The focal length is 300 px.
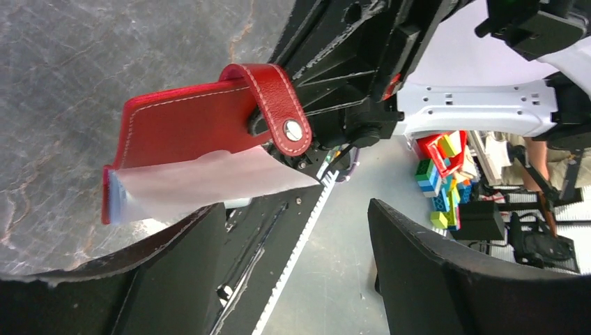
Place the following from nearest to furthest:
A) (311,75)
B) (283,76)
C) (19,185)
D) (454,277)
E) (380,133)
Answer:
(454,277), (283,76), (311,75), (19,185), (380,133)

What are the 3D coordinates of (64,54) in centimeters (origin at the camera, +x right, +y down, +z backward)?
(-21.7, -10.6, -27.5)

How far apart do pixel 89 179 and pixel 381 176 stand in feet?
1.72

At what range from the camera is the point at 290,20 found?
156 millimetres

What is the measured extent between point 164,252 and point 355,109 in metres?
0.36

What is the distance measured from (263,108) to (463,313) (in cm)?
9.5

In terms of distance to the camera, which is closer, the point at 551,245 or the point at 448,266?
the point at 448,266

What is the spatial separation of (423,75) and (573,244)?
3976 mm

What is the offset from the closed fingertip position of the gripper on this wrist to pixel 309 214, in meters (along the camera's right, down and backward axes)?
(0.016, 0.053, -0.323)

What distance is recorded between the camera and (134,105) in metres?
0.11

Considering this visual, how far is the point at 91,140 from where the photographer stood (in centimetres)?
28.0

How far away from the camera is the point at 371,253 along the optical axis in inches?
22.82

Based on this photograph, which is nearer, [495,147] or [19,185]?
[19,185]

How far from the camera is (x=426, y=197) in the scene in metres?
0.80

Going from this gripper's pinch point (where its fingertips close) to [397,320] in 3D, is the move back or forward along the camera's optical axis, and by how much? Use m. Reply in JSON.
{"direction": "back", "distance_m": 0.042}

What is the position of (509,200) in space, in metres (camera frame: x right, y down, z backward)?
(2.615, 0.397, -3.752)

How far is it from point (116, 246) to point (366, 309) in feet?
1.42

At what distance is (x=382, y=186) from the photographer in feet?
2.13

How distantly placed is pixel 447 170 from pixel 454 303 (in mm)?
825

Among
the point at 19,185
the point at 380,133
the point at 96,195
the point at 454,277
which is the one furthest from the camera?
the point at 380,133

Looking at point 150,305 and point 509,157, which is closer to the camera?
point 150,305

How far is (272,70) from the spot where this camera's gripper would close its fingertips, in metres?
0.07

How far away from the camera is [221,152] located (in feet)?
0.60

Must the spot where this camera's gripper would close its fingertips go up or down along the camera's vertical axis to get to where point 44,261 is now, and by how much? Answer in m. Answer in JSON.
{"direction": "down", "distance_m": 0.057}

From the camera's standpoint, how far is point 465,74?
636 mm

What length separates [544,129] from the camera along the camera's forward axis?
0.38 meters

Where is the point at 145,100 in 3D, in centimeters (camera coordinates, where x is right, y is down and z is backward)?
(-5.7, -2.5, -11.1)
